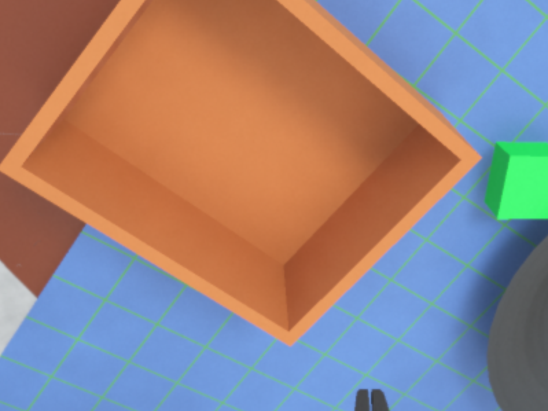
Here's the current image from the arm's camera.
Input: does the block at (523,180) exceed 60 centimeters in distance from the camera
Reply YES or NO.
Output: NO
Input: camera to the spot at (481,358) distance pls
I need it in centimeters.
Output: around 30.8 centimeters
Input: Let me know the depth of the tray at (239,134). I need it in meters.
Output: around 0.240 meters
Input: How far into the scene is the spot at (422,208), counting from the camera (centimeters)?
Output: around 20.6 centimeters
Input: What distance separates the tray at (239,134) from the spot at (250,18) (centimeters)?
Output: around 4.8 centimeters
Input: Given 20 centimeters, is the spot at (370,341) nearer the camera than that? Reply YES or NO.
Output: NO
